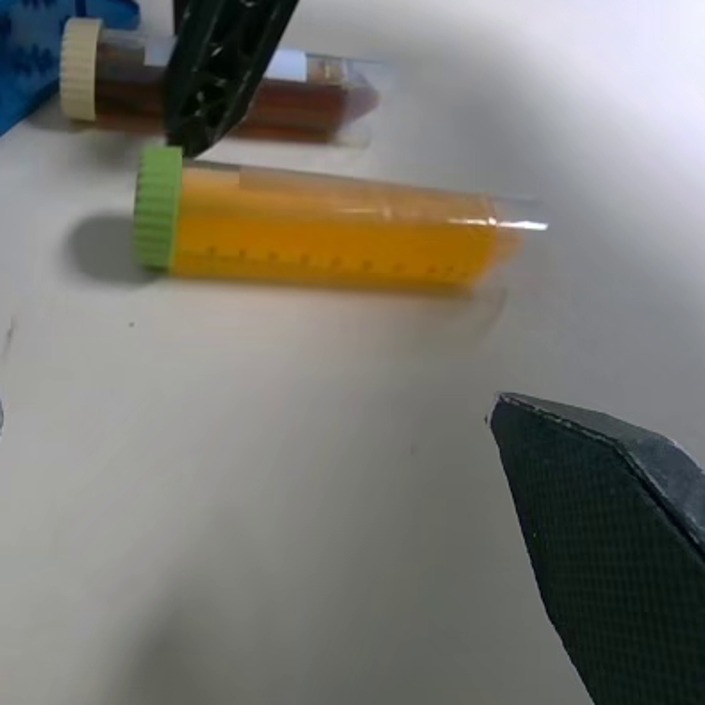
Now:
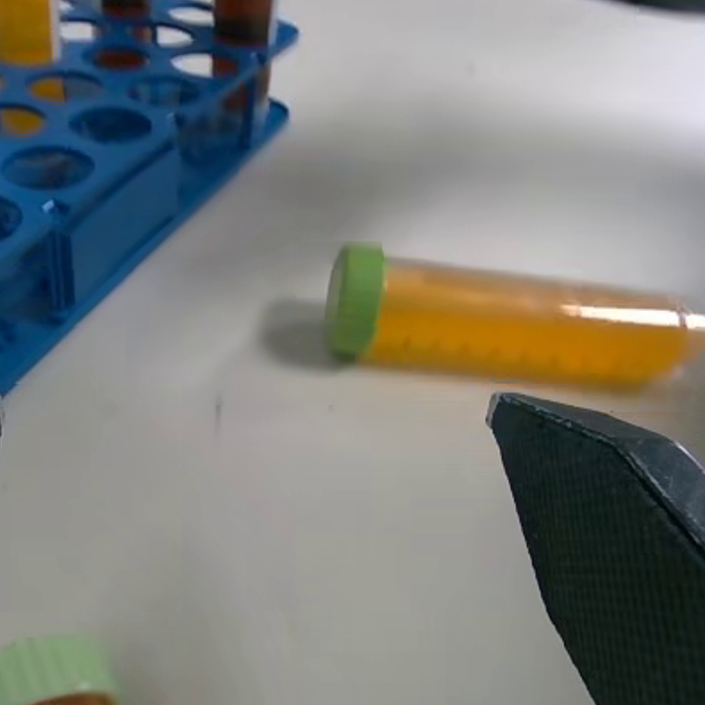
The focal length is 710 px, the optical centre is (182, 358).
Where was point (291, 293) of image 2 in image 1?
[105, 207]
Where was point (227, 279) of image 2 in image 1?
[36, 194]
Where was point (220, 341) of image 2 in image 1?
[19, 262]
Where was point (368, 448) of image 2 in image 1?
[166, 369]
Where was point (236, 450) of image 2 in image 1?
[21, 379]
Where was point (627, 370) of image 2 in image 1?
[441, 273]
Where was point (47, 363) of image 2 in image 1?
out of view
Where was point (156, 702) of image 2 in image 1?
out of view
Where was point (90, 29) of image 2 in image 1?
out of view
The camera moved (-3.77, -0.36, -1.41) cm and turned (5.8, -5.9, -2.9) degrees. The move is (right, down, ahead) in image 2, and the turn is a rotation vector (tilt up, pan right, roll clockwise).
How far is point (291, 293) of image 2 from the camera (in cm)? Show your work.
Same point in image 1: (105, 207)
Lens distortion: small
With the camera's turn undone = (105, 207) rotated by (-5.8, 5.9, 2.9) degrees = (185, 280)
Parallax in x = 185 − 291 = -106 px
Pixels from centre = 185 − 182 = 3 px
Depth = (focal length × move right − pixels from centre × move ahead) / parallax = (710 × (-3.77) − 3 × (-1.41)) / (-106) = (-2676.7 − (-4.23)) / (-106) = -2672.47 / (-106) = 25.2 cm
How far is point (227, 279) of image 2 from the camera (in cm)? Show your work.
Same point in image 1: (36, 194)
Lens distortion: small
With the camera's turn undone = (36, 194) rotated by (-5.8, 5.9, 2.9) degrees = (119, 265)
Parallax in x = 119 − 227 = -108 px
Pixels from centre = 119 − 182 = -63 px
Depth = (focal length × move right − pixels from centre × move ahead) / parallax = (710 × (-3.77) − (-63) × (-1.41)) / (-108) = (-2676.7 − 88.83) / (-108) = -2765.53 / (-108) = 25.6 cm
